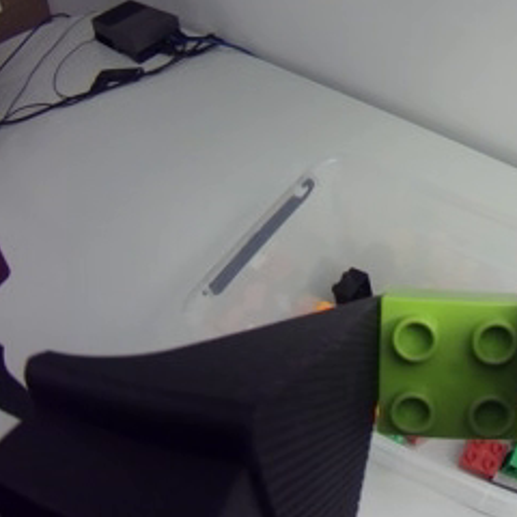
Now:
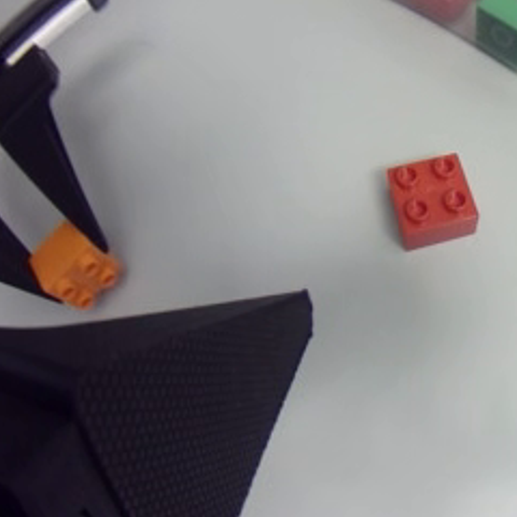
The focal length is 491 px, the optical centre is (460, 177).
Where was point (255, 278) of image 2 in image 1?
out of view
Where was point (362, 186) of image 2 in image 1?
out of view
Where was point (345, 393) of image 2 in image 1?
out of view
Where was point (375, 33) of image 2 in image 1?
hidden
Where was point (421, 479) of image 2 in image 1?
out of view
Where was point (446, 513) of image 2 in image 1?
out of view
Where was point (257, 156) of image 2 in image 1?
out of view
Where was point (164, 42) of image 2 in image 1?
hidden
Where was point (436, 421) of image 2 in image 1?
out of view
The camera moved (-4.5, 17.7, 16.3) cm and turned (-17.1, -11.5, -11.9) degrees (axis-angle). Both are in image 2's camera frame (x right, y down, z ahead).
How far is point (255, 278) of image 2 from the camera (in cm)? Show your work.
Same point in image 1: out of view, so can't triangulate
Depth ≈ 19.8 cm
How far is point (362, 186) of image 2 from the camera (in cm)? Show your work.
Same point in image 1: out of view, so can't triangulate
Depth ≈ 22.3 cm
